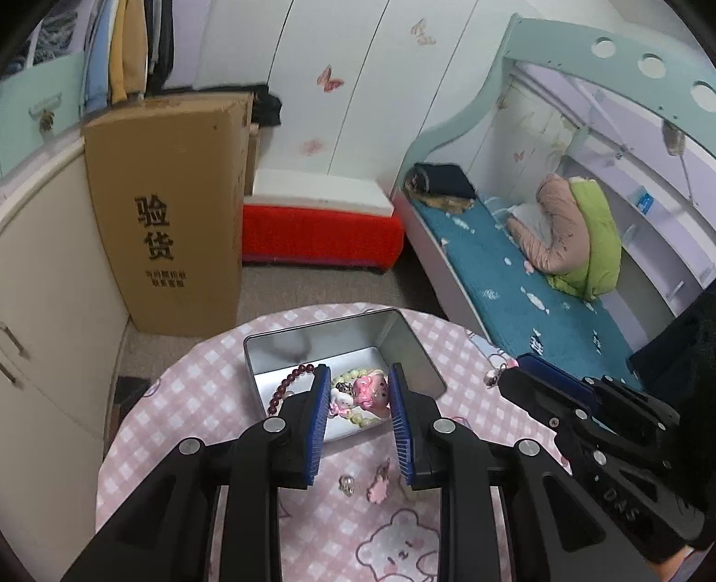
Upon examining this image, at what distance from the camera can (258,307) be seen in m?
1.20

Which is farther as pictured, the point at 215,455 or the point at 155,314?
the point at 155,314

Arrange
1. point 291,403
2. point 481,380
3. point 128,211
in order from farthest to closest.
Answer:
point 128,211 > point 481,380 > point 291,403

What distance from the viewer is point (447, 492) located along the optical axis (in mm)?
54

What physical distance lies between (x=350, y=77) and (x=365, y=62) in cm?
10.8

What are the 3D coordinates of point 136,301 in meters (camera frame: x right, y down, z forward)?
(-0.813, 0.030, 0.804)

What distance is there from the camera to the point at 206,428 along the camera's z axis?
20.0cm

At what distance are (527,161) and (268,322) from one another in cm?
195.1

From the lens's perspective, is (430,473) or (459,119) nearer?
(430,473)

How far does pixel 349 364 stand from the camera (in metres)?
0.29

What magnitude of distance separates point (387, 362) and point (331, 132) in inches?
51.27

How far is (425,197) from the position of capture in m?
1.32

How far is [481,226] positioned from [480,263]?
0.39 m

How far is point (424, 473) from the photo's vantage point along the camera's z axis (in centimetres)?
6.3

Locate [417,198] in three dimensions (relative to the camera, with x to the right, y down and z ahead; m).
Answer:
(0.300, -0.466, 1.356)

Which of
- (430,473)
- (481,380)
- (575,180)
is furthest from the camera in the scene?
(575,180)

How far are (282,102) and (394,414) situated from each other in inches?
55.23

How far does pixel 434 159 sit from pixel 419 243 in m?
0.56

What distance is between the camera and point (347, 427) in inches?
9.42

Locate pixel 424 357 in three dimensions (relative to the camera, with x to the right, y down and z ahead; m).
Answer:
(0.058, 0.057, 0.238)

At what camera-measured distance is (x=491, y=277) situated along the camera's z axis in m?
1.06

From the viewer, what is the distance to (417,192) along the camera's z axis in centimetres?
134.6
